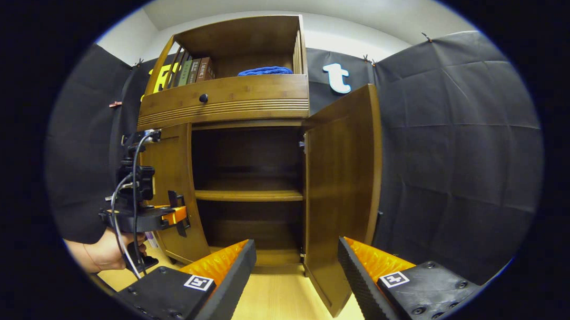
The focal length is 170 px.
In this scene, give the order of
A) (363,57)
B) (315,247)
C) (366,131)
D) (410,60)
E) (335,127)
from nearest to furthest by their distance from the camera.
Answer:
1. (366,131)
2. (335,127)
3. (315,247)
4. (410,60)
5. (363,57)

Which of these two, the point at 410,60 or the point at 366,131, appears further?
the point at 410,60

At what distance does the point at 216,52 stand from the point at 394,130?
1158mm

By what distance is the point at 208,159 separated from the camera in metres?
0.746

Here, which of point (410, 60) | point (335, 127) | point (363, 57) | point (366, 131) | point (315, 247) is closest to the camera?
point (366, 131)

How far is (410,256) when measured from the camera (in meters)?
0.603

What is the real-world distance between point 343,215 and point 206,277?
0.209 meters

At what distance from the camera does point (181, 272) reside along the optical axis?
64 millimetres

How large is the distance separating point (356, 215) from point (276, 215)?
2.225 ft

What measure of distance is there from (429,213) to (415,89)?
81.1cm

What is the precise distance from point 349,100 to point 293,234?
700mm

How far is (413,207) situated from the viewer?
0.696 metres

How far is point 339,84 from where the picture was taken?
1006 mm

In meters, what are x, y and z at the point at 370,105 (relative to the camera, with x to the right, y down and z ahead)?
(0.093, -0.070, 0.159)

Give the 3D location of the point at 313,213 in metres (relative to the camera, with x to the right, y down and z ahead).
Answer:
(0.068, 0.146, 0.379)

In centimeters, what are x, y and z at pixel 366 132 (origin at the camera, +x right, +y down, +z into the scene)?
(9.2, -3.6, 17.2)

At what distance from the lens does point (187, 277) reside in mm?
61

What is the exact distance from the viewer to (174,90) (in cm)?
38.8

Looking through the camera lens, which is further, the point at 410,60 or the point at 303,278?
the point at 410,60

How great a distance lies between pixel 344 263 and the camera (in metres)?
0.107

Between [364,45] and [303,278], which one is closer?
[303,278]

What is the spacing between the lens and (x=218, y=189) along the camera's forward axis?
0.521 m

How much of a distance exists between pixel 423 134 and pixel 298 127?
0.742 meters
